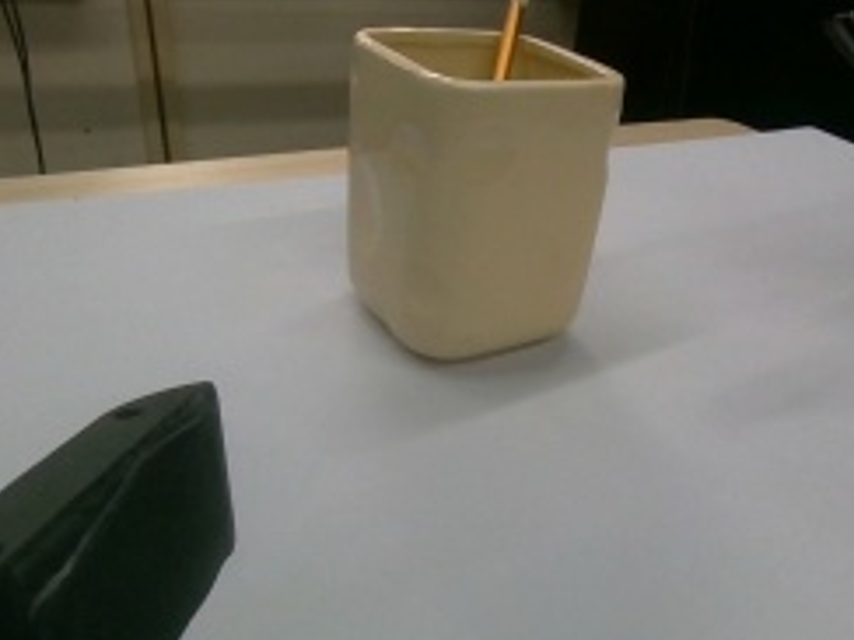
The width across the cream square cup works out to 98 mm.
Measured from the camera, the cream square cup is 246 mm away.
